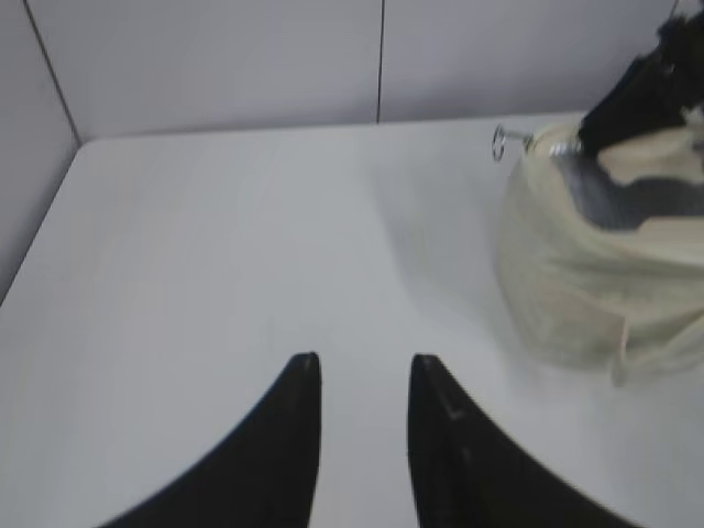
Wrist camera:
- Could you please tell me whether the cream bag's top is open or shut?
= It is open.
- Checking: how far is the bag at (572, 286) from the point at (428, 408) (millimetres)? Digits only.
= 326
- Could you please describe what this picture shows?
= Two black gripper fingers point over a mostly bare white surface, with a cream fabric bag at the right edge and a black object reaching in at its top.
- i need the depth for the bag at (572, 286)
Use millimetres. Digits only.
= 388
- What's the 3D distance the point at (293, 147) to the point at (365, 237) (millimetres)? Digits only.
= 187
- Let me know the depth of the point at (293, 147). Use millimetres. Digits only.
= 683
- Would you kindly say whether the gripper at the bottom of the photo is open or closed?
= The gripper is open, with a gap between its two black fingers.
